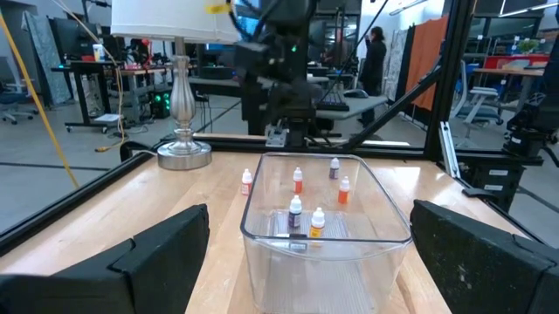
Q: distance from point column 468, row 110 to point column 453, row 193 (m)?
A: 4.30
Q: How far away does point column 453, row 193 sit from the point where this was shot (m)?
A: 0.55
Q: Range to point column 86, row 83 (m)?
A: 4.01
Q: Point column 255, row 242: less than 0.6 m from camera?
A: yes
Q: How much farther away does point column 60, row 113 sit than point column 493, row 113 (m)?
A: 0.76
Q: Could you figure out which of point column 139, row 282 and point column 468, row 110 is farther away?
A: point column 468, row 110
